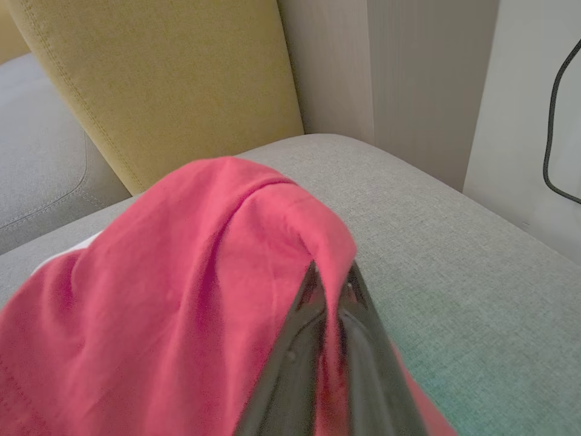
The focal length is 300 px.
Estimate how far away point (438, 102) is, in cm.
43.2
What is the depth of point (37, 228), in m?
0.419
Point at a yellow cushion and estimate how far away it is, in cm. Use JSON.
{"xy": [168, 70], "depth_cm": 36.7}
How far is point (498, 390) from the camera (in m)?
0.144
